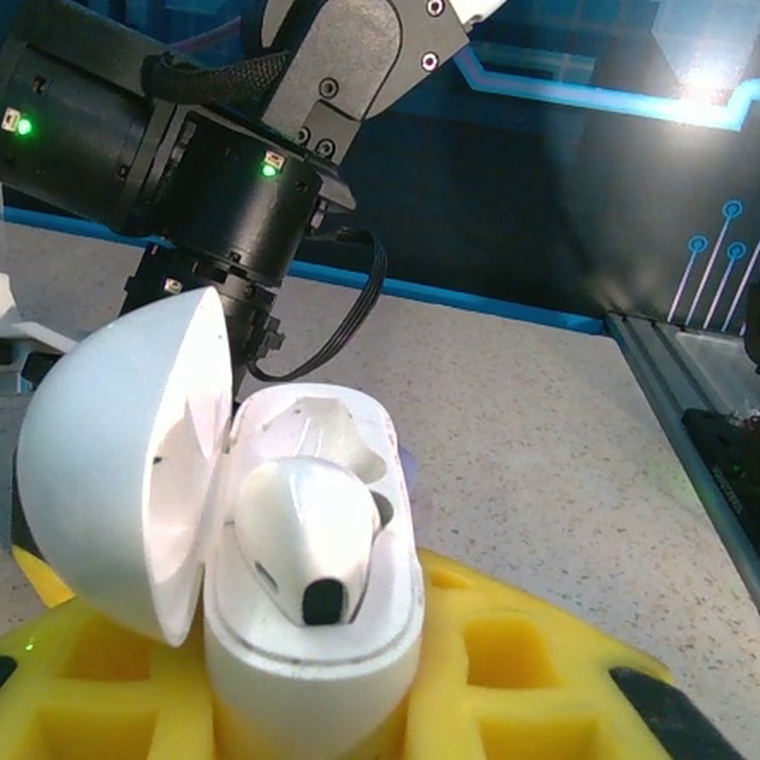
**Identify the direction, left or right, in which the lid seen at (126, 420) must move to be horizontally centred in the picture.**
Right

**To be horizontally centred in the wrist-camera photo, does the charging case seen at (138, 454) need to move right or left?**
Right

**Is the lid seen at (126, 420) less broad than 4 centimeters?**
Yes

